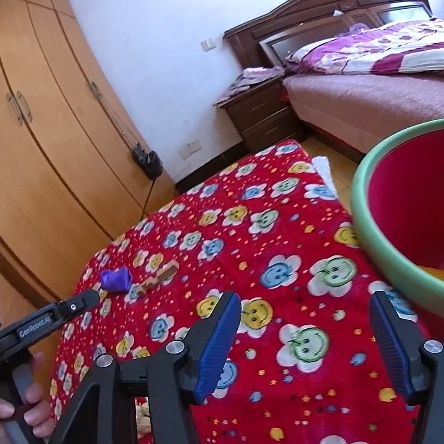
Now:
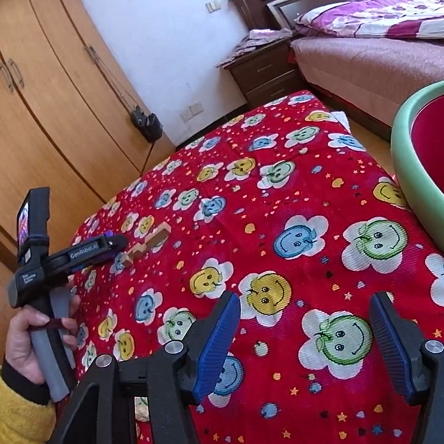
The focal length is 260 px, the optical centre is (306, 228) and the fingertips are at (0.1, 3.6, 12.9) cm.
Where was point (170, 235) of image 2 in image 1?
[178, 270]
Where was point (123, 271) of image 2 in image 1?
[137, 300]
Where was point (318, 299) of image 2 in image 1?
[291, 317]
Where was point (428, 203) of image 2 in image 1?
[374, 246]
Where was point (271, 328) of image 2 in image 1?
[258, 339]
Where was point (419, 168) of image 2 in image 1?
[368, 218]
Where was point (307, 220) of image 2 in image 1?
[286, 259]
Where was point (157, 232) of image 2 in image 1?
[167, 268]
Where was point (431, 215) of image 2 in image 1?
[374, 253]
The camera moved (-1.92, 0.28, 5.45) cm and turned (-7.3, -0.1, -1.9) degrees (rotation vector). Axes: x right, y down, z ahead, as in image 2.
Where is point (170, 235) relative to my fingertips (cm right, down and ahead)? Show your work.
In image 1: (178, 270)
Lens distortion: too large to triangulate
Depth ~ 24.0 cm
Right of the camera ~ -13.9 cm
Down from the camera ~ 0.7 cm
Offset = (right, down, depth) - fingertips = (-13.9, 0.7, 24.0) - (0.1, 3.6, 12.9) = (-14.0, -2.9, 11.1) cm
Between the fingers? no
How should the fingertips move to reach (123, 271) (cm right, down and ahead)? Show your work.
In image 1: (137, 300)
Lens distortion: large, but it has little effect on this depth
With the camera's turn undone = (137, 300) rotated by (7.3, 0.1, 1.9) degrees = (140, 260)
Shift in x = 140 - 123 = 17 px
Pixels from centre = 140 - 306 = -166 px
Depth = (focal length * move right - pixels from centre * move ahead) / shift = (260 * (-1.92) - (-166) * 5.45) / 17 = (-499.2 - (-904.7)) / 17 = 405.5 / 17 = 23.9 cm
Right of the camera ~ -21.0 cm
Down from the camera ~ 4.9 cm
Offset = (right, down, depth) - fingertips = (-21.0, 4.9, 23.9) - (0.1, 3.6, 12.9) = (-21.1, 1.3, 11.0) cm
Between the fingers? no
